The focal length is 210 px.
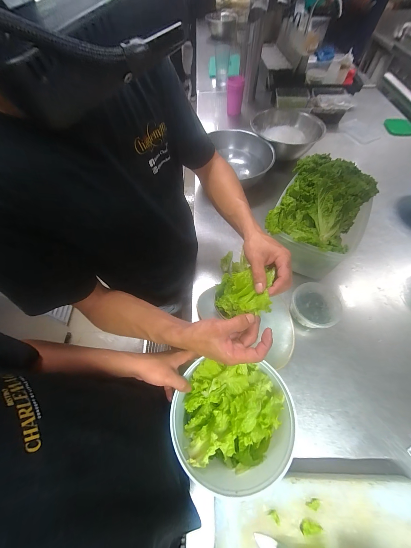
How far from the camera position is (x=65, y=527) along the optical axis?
15.5 cm

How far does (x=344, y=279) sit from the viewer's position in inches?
24.80

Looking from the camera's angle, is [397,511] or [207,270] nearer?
[397,511]

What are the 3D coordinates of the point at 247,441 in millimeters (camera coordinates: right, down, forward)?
(72, 290, 363)

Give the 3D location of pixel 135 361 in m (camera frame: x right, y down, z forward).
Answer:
(-0.123, 0.156, 0.370)

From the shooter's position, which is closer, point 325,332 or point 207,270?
point 325,332

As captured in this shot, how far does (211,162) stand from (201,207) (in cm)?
31.6

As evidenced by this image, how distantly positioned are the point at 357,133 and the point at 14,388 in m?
1.468

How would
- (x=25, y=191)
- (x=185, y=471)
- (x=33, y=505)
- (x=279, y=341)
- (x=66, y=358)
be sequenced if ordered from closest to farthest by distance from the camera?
(x=33, y=505) → (x=25, y=191) → (x=185, y=471) → (x=66, y=358) → (x=279, y=341)

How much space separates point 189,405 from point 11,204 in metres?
0.438

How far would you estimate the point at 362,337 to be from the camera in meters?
0.544

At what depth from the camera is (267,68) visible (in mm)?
1239

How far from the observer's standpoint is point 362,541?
327 mm

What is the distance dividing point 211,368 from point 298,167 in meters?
0.639

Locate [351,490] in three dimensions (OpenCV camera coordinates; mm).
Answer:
(251, 373, 360)

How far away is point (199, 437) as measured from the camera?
37.3 cm

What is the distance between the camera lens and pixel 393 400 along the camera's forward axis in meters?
0.469

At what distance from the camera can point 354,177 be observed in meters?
0.596

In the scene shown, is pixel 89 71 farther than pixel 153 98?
No

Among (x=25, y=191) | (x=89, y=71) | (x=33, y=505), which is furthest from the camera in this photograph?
(x=25, y=191)

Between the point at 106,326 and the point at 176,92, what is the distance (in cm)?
45.4

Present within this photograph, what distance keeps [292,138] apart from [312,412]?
1.041m

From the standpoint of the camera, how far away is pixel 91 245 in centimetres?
36.4
